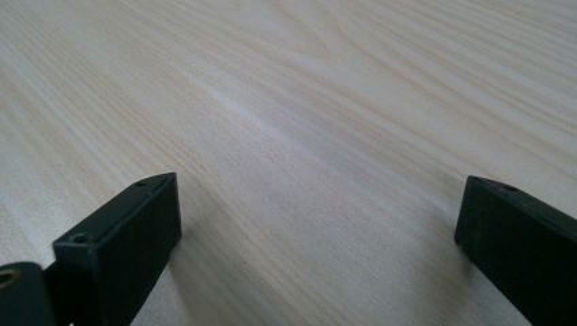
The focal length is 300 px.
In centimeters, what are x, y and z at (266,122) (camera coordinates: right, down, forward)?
(-0.9, -1.6, 11.9)

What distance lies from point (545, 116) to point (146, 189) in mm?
149

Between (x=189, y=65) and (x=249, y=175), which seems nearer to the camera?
(x=249, y=175)

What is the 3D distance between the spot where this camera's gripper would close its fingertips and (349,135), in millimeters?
23

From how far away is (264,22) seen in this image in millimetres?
147

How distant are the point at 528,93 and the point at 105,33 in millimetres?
196

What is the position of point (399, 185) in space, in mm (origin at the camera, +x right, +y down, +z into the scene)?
(40, 8, 107)

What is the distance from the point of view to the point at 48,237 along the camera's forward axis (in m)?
0.098

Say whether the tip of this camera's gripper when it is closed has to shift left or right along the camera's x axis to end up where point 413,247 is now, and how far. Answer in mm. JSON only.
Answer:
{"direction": "right", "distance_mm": 32}

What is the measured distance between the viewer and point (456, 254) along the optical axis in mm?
96

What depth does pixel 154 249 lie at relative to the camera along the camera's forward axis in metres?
0.069

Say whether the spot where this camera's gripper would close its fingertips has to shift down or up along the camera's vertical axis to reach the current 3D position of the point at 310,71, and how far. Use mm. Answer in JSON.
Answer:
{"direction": "up", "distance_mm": 47}

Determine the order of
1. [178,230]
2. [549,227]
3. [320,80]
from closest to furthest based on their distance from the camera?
1. [549,227]
2. [178,230]
3. [320,80]

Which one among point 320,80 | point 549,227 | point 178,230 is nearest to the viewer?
point 549,227

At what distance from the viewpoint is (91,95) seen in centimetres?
12.6

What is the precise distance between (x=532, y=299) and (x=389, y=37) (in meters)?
0.120

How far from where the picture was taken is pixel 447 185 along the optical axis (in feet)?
0.351

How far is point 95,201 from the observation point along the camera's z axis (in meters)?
0.104

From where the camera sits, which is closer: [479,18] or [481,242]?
[481,242]

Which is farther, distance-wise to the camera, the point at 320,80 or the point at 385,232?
the point at 320,80

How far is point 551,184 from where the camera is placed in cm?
10.6

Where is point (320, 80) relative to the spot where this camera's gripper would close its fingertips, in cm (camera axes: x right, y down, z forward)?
(0.5, -4.2, 1.7)

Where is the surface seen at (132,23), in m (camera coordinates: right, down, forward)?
(-0.077, -0.070, 0.147)

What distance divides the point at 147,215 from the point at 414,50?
132mm

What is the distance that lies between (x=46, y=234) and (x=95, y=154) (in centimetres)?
3.2

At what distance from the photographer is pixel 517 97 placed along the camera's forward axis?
0.409ft
